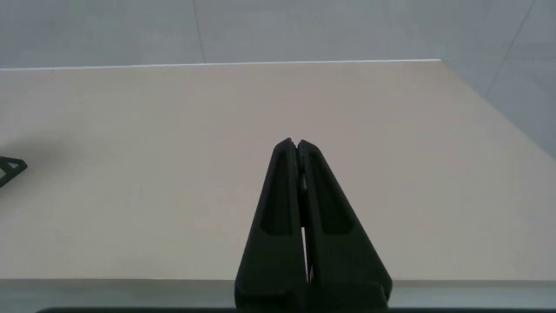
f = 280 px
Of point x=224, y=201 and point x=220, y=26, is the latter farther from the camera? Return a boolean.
true
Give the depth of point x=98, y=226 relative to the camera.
approximately 14.3in
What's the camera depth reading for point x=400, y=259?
approximately 12.6in
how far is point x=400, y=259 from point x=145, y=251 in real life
approximately 11.6in
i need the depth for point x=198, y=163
approximately 17.4in
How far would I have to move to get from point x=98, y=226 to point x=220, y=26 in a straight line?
approximately 19.5in
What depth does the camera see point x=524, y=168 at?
approximately 16.5in
